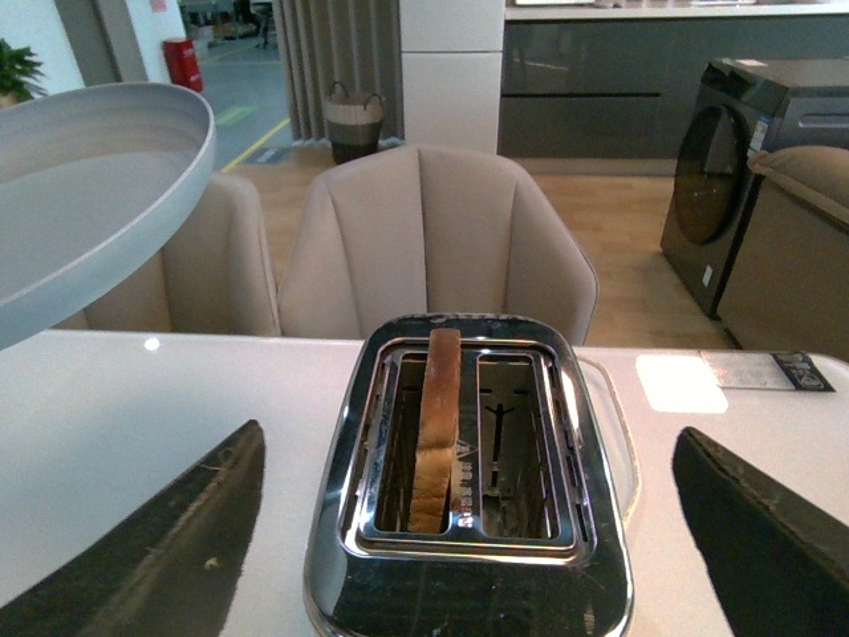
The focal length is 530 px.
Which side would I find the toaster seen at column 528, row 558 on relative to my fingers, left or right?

right

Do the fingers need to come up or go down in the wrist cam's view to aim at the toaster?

down

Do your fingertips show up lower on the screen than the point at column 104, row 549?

no

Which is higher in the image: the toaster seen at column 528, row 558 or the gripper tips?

the gripper tips

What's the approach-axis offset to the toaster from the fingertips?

approx. 7.6 centimeters

